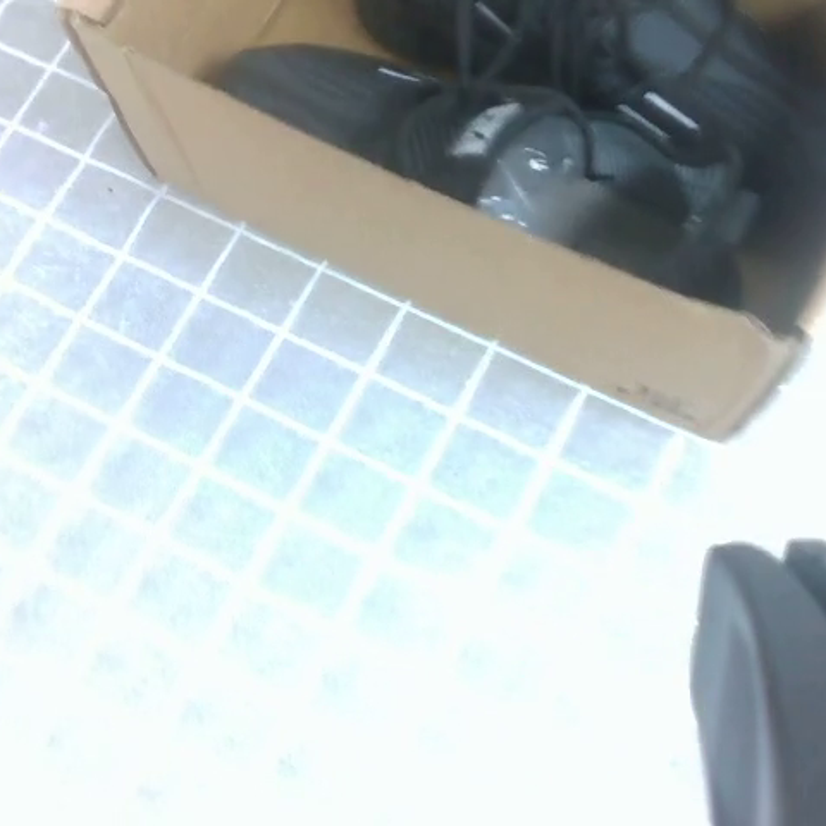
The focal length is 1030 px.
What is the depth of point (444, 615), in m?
0.462
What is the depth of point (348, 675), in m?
0.458
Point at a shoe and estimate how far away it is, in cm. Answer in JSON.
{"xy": [453, 138], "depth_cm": 47.1}
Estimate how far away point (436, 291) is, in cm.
48.4
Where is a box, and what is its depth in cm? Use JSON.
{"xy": [699, 365], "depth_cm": 40.4}
